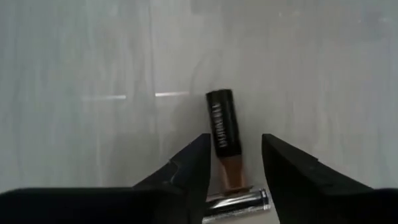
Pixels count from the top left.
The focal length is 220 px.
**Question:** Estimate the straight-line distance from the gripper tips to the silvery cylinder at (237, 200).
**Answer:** 1.1 in

